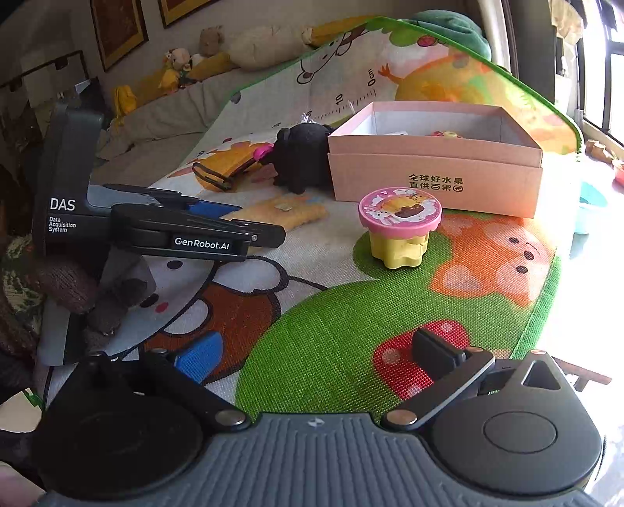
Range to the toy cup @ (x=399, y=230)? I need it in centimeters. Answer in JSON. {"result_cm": 16.6}
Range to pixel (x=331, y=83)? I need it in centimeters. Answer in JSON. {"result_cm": 62.5}
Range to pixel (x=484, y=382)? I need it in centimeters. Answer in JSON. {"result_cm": 6.9}
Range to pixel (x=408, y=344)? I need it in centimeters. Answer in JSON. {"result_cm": 15.1}
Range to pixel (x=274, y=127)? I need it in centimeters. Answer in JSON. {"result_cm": 68.6}
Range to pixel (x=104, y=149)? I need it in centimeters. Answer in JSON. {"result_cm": 162.7}
